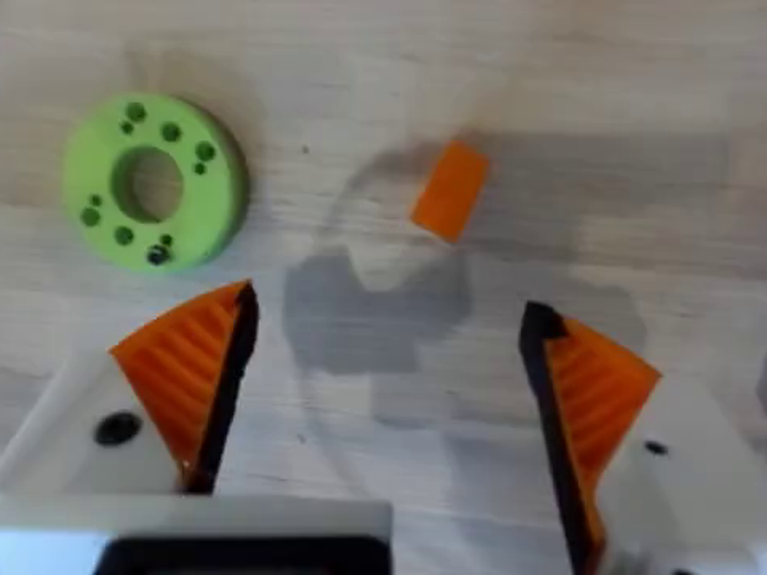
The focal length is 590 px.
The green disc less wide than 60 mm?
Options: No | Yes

No

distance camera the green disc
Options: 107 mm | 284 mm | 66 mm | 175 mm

284 mm

